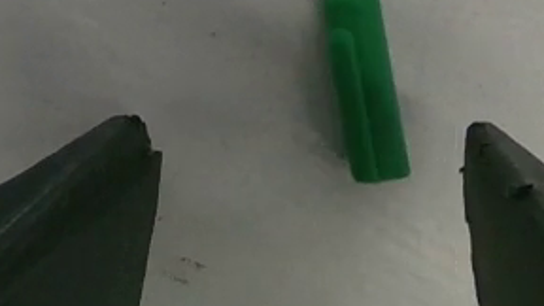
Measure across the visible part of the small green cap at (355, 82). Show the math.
Real span: about 1.2 cm
Edge pixels: (333, 87), (394, 76)
Span in the image = sqrt((394 - 333)^2 + (87 - 76)^2) = 62 px
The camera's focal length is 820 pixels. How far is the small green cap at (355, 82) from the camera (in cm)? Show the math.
Depth = focal length * real span / span in the image = 820 * 1.2 / 62 = 15.9 cm
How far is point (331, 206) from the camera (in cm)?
17.4
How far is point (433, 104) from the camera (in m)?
0.176
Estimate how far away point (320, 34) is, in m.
0.162
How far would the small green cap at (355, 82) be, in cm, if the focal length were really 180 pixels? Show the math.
Depth = focal length * real span / span in the image = 180 * 1.2 / 62 = 3.5 cm
